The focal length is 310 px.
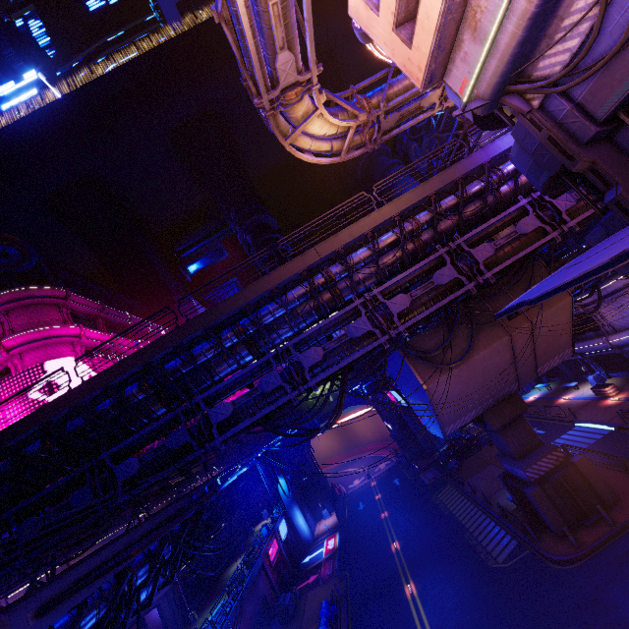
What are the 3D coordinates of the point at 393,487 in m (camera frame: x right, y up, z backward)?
(10.14, -22.23, -40.31)

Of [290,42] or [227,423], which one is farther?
[227,423]

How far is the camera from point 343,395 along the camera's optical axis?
15.3 m

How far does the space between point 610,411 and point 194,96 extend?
233ft

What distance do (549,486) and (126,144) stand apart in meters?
71.3

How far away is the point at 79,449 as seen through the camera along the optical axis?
49.8ft

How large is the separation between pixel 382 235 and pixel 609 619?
61.9ft

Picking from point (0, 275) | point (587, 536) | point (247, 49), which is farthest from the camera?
point (0, 275)

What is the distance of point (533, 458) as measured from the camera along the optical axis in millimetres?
19266

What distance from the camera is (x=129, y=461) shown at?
14.6 metres

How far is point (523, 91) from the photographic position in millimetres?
6723

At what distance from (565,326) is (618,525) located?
10596 mm

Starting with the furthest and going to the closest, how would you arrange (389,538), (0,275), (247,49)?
1. (0,275)
2. (389,538)
3. (247,49)

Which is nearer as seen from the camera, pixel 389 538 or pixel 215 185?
pixel 389 538

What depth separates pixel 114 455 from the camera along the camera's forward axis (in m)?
15.1

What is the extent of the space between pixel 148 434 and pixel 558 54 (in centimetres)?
1905

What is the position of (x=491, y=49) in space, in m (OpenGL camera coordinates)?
(3.57, 5.32, -6.32)

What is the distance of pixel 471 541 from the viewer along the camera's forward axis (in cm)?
2223

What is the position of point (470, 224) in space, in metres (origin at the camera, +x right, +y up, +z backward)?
(8.22, 4.74, -16.59)

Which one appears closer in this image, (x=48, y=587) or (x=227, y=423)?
(x=48, y=587)

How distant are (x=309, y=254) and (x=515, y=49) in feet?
31.3

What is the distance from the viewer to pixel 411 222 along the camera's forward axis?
50.3ft

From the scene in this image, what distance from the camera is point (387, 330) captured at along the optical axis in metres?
15.4
